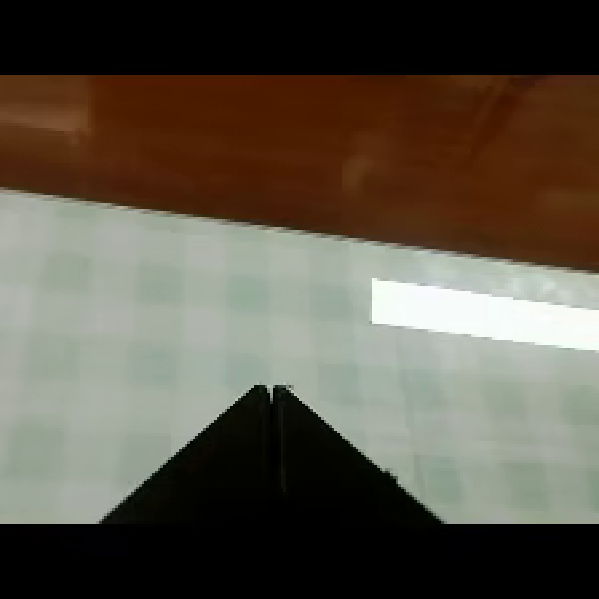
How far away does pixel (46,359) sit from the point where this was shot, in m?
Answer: 0.493 metres
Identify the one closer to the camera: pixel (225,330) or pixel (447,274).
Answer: pixel (225,330)
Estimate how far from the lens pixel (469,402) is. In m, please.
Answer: 0.563 metres
